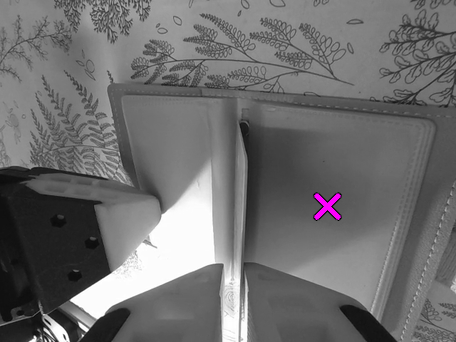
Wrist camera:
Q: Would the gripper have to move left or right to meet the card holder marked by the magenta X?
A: right
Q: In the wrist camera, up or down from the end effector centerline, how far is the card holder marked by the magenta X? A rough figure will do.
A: up by 9 millimetres
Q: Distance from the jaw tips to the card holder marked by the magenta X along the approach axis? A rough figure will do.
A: 28 millimetres
